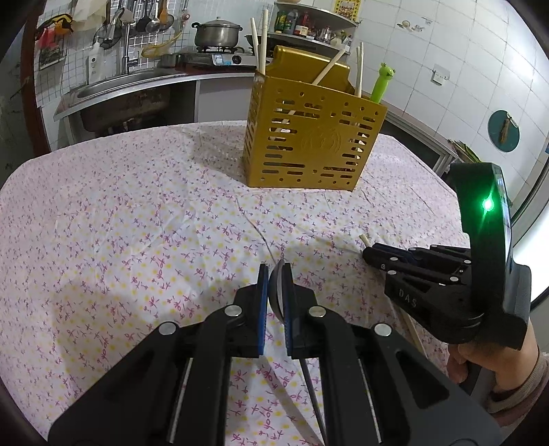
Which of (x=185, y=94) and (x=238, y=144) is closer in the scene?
(x=238, y=144)

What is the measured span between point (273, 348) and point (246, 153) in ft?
0.726

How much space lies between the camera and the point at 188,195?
0.217 m

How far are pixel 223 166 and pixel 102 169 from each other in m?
0.179

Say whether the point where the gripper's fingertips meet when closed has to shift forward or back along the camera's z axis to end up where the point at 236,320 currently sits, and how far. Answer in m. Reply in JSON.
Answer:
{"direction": "back", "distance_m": 0.056}

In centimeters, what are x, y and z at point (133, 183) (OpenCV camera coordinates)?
(-16.7, -4.2, 21.1)

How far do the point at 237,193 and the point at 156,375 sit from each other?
0.671 ft

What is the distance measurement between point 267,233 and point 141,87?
0.771m

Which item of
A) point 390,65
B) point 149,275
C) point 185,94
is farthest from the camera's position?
point 390,65

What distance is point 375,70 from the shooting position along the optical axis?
1356mm

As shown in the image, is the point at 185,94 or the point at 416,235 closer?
the point at 416,235

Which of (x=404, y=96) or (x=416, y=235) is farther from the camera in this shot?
(x=404, y=96)

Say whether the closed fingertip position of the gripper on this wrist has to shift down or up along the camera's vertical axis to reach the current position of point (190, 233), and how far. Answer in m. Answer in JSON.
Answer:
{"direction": "up", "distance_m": 0.021}

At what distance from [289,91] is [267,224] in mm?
132

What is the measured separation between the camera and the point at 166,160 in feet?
0.827

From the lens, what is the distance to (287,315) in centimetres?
8.0

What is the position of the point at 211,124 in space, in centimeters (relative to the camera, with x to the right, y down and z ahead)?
(-11.9, -17.8, 36.0)

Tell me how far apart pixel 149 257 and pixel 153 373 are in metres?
0.133

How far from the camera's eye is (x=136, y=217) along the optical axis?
180 mm

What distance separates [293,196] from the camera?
247mm

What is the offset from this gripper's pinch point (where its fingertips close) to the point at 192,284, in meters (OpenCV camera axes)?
(-0.063, 0.017, 0.020)

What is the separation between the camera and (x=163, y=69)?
0.830 meters

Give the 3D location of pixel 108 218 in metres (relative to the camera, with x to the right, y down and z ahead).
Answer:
(-0.171, 0.000, 0.170)

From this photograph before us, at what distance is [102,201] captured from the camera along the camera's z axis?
0.181 metres

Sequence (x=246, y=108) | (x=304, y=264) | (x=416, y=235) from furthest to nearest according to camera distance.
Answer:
1. (x=246, y=108)
2. (x=416, y=235)
3. (x=304, y=264)

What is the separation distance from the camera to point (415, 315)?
3.95 inches

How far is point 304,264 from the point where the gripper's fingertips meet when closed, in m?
0.061
